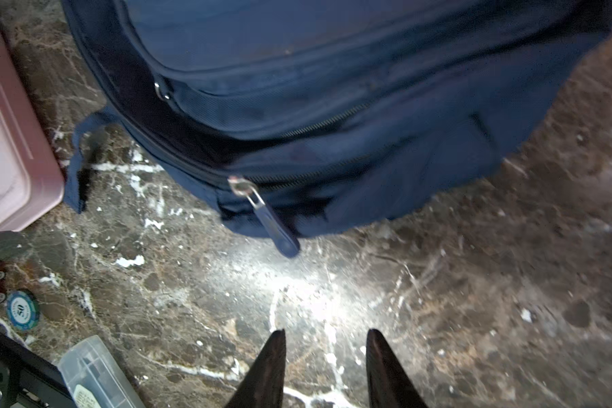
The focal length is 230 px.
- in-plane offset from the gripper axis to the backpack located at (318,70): left by 0.003 m and up by 0.095 m
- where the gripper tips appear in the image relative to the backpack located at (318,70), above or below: below
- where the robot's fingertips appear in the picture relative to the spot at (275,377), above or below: above
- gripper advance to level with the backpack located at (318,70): 0.067 m
